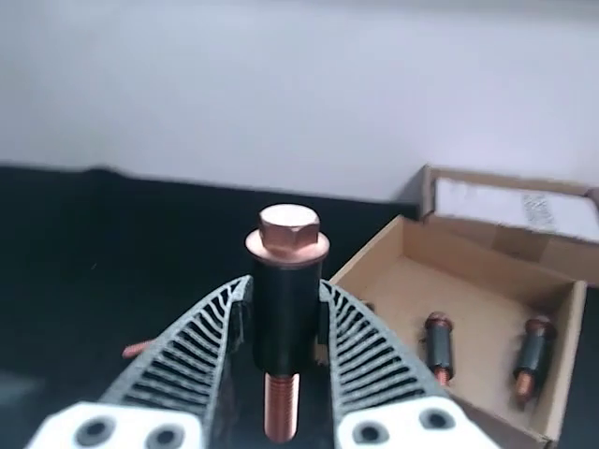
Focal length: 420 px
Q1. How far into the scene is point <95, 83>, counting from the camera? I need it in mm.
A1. 477

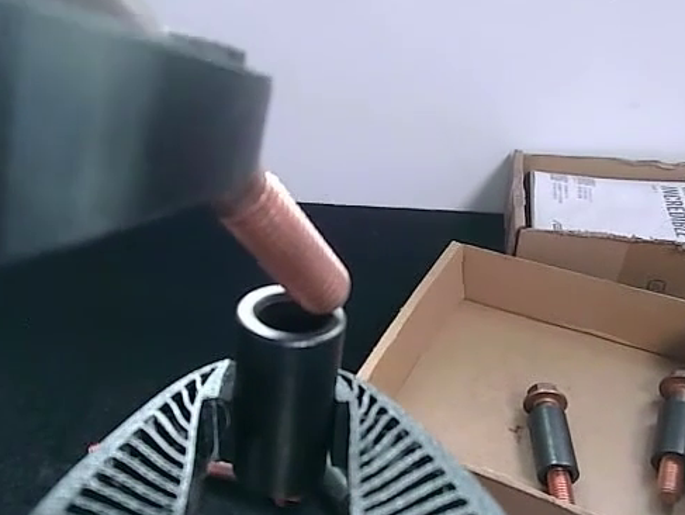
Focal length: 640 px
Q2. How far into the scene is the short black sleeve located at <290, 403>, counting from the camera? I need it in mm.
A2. 116

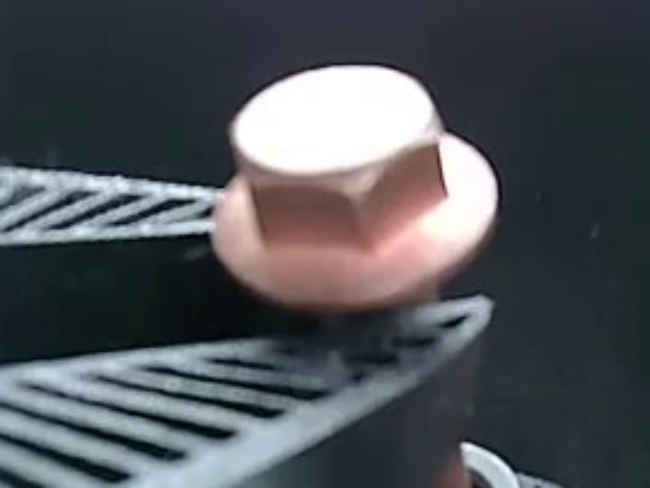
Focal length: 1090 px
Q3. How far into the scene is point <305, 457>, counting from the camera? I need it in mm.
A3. 79

